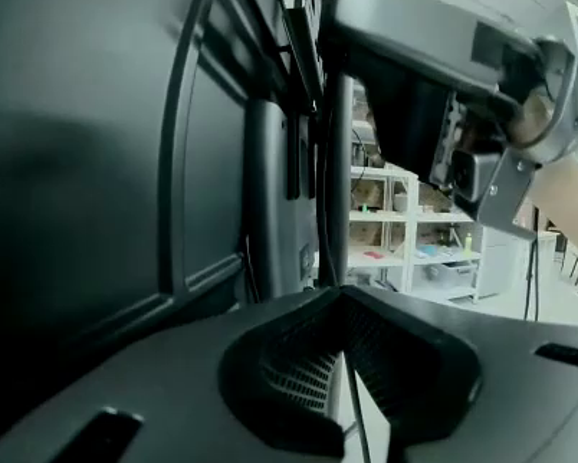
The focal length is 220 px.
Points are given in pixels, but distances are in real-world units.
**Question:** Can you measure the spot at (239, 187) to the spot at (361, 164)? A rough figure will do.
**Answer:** Looks like 181 cm.

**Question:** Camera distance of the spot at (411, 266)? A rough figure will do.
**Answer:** I'd estimate 190 cm.

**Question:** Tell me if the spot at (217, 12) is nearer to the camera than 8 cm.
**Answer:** nope

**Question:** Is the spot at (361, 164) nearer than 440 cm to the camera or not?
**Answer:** yep

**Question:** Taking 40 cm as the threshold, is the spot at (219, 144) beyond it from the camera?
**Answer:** nope

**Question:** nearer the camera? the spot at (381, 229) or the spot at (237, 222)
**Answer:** The spot at (237, 222) is closer.

